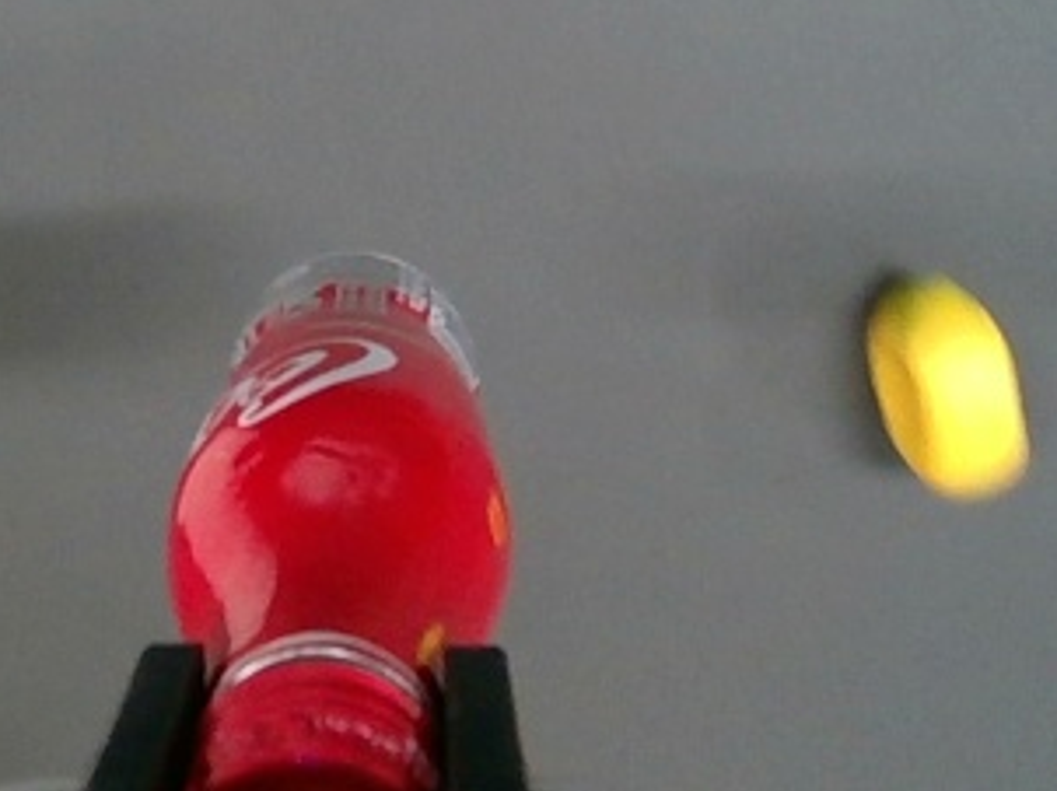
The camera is 18.5 inches above the table.
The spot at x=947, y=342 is 1.6 inches above the table.
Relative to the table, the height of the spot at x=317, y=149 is 0.0 inches.
